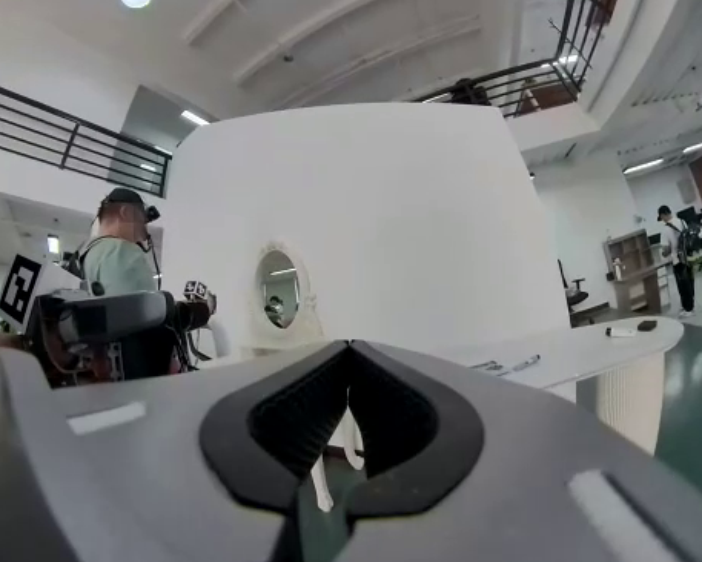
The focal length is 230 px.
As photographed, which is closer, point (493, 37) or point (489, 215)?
point (489, 215)

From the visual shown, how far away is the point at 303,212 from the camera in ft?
5.242

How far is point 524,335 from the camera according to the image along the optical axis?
1.006m

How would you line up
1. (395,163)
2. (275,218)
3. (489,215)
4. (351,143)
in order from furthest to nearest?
(275,218) → (351,143) → (395,163) → (489,215)

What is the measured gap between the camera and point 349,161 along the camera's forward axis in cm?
143.2

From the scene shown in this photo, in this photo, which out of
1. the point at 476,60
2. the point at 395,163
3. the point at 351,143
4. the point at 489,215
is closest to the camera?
the point at 489,215

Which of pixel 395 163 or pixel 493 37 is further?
pixel 493 37

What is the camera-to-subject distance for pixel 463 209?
1130 mm

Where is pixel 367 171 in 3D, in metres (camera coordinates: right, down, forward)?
(0.109, -0.702, 1.374)

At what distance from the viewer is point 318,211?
5.052 feet

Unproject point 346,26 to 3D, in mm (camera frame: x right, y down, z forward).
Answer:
(-120, -5102, 2998)

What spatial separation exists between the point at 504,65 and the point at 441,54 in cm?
157.4

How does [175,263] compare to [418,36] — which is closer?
[175,263]

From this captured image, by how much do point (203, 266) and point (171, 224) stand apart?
46.28 inches

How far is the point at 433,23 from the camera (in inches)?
115.26

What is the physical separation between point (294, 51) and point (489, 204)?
5499 millimetres

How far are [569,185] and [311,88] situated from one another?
20.063 feet

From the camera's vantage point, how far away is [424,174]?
1.215m

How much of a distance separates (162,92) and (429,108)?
17.304ft

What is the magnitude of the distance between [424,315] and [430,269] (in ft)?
0.825

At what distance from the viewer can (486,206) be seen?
42.37 inches

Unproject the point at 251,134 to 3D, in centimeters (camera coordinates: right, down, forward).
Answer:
(-102.8, -143.7, 192.7)

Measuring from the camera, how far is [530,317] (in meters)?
0.997
